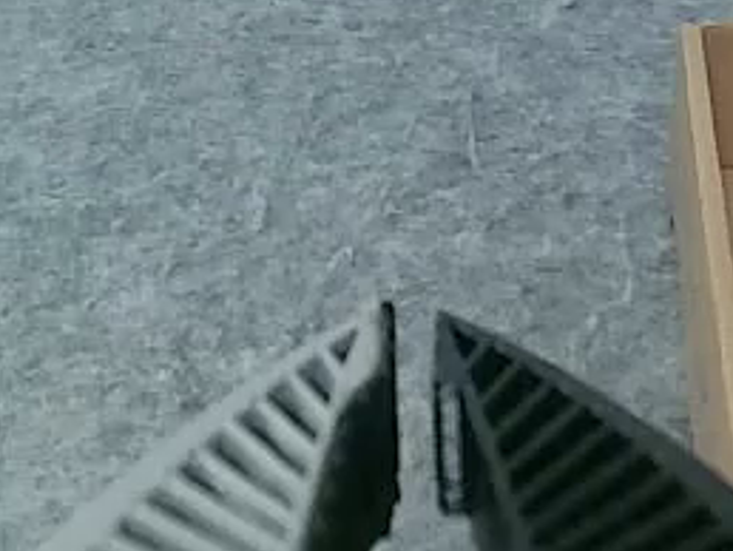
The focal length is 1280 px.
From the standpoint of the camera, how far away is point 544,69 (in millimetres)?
438

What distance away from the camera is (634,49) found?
0.44 metres

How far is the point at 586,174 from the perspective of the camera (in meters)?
0.41

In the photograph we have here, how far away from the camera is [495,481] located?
0.11 m

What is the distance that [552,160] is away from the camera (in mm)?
412

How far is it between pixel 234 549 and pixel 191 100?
35.9 centimetres

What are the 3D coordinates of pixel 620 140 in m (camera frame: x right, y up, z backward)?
(0.083, 0.044, -0.413)

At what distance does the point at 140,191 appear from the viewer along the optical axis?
419mm

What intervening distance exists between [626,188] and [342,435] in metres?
0.30

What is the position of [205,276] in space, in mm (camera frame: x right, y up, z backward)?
(-47, 0, -396)

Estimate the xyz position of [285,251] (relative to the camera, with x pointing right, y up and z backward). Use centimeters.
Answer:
(-2.4, 0.8, -39.8)

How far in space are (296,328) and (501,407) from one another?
261mm

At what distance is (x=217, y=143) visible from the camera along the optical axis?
429 mm

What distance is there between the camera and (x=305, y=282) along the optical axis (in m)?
0.39

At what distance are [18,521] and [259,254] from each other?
0.10m

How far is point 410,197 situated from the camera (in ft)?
1.33

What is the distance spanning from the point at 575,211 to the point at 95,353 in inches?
5.81
